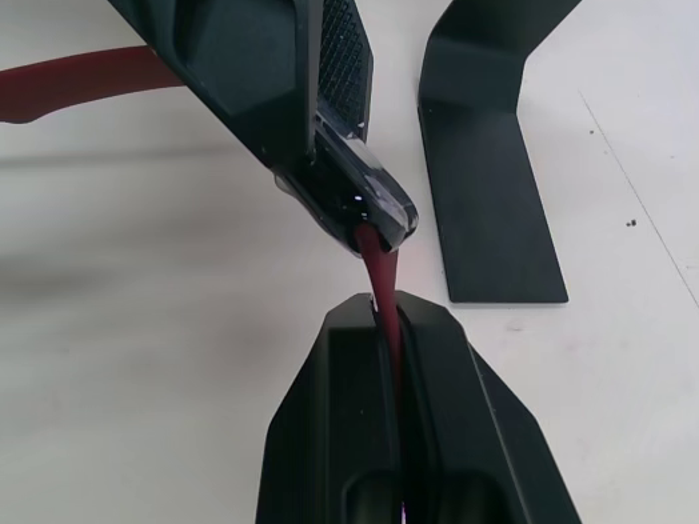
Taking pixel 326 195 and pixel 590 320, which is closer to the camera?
pixel 326 195

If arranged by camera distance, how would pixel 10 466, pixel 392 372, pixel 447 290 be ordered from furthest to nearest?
pixel 447 290 → pixel 10 466 → pixel 392 372

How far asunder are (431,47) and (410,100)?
2.3 cm

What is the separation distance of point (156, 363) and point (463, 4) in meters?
0.17

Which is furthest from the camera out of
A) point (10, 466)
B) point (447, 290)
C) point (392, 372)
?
point (447, 290)

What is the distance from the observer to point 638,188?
267 mm

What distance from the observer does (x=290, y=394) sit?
0.07m

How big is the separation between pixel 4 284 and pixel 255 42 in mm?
122

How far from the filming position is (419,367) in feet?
0.23

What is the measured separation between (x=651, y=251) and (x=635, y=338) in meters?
0.05

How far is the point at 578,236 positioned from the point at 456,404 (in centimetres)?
19.6

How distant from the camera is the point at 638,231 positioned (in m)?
0.26

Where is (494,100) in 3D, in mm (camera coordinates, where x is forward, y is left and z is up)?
(239, -64, 72)

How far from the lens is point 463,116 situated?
23.3 centimetres

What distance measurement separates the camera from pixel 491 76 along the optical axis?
0.770ft

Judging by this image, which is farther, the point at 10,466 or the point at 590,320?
the point at 590,320

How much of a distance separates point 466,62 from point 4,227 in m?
0.19

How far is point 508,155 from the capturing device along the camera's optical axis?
234 mm

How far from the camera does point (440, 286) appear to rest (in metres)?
0.20

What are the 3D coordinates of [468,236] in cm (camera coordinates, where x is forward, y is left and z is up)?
(21.2, -4.7, 1.0)

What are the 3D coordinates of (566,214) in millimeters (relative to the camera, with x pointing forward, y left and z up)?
(242, -97, 22)

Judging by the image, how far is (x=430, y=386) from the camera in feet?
0.22

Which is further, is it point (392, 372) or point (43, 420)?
point (43, 420)
